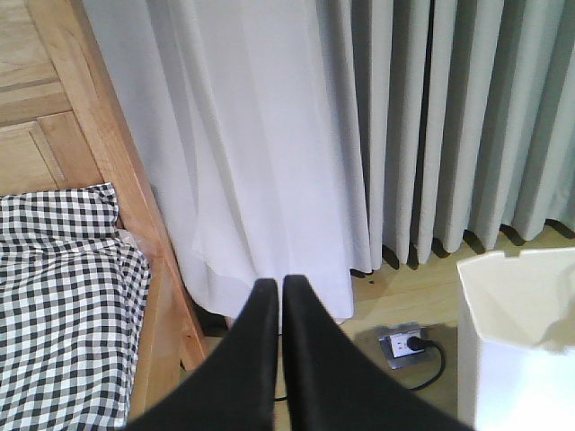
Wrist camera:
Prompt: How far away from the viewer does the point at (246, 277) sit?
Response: 1.065 meters

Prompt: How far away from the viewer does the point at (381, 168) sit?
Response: 1.170 meters

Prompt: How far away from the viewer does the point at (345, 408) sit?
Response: 0.063 meters

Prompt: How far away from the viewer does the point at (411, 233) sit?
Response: 1.353 meters

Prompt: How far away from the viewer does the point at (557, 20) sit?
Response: 1.067 meters

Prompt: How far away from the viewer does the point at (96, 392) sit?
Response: 0.580 meters

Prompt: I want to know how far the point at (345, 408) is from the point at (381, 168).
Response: 1.143 meters

